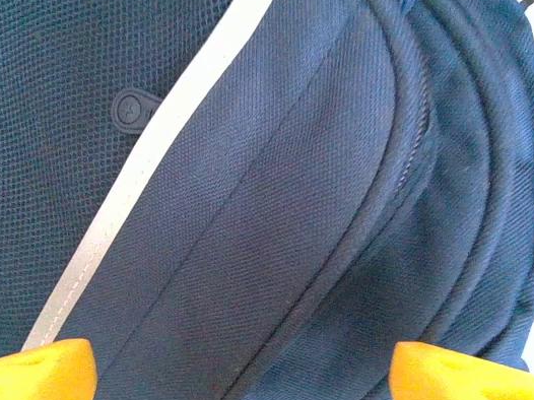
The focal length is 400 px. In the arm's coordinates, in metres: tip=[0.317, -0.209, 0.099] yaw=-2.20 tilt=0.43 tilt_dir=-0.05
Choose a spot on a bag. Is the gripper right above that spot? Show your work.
Bag: at (335, 191)
Where the gripper would land: (257, 334)
Offset right in the image: about 0.020 m
Offset up in the image: about 0.038 m
Image right, in the arm's axes = (cos(yaw), sin(yaw)) = (cos(-2.20), sin(-2.20)) = (-0.589, -0.808)
Image up, in the arm's axes = (-sin(yaw), cos(yaw)) = (0.808, -0.589)
Move = offset right * image right + offset up * image up = 0.020 * (-0.589, -0.808) + 0.038 * (0.808, -0.589) = (0.019, -0.039) m
Target = tip + move = (0.317, -0.209) + (0.019, -0.039) = (0.336, -0.248) m
Length of the move = sqrt(0.019^2 + (-0.039)^2) = 0.043 m
Lined up (within 0.02 m)? 0.043 >= 0.02, so no
